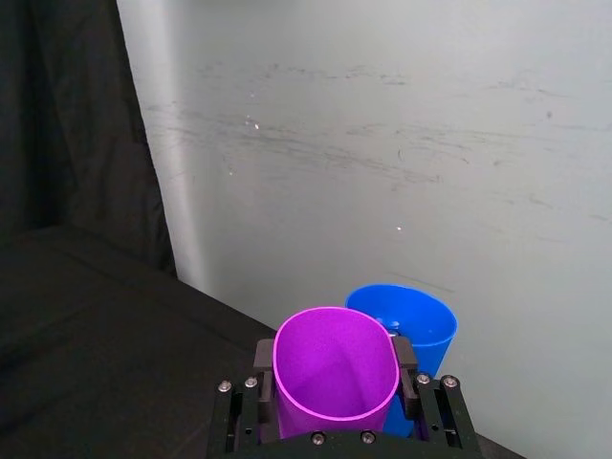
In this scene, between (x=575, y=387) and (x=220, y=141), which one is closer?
(x=575, y=387)

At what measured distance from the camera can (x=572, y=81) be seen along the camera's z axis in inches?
17.47

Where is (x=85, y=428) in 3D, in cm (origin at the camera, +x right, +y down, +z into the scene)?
(-20.1, 18.2, 34.0)

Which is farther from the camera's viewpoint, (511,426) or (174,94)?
(174,94)

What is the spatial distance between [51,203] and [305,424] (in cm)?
80.9

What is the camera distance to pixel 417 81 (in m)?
0.545

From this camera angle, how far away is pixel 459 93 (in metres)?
0.519

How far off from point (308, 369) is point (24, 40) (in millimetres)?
770

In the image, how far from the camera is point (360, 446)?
99mm

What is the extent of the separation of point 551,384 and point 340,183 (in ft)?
1.546

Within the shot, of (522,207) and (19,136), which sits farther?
(19,136)

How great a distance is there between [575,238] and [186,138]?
0.779 m

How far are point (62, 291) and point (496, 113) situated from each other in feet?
2.145

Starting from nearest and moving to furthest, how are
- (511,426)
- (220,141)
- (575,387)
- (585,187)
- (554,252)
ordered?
(585,187) < (554,252) < (575,387) < (511,426) < (220,141)

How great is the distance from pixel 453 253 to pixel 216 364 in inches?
15.79

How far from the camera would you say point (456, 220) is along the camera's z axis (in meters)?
0.582

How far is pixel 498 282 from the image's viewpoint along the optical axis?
1.894 ft

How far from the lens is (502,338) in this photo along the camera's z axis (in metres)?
0.607

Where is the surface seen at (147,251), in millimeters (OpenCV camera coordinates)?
(-379, 53, 904)

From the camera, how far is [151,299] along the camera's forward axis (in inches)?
20.45

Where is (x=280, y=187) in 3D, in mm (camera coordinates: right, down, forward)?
(-50, -86, 768)

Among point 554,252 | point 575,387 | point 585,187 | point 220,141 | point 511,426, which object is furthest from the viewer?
point 220,141

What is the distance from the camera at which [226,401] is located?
0.435 ft
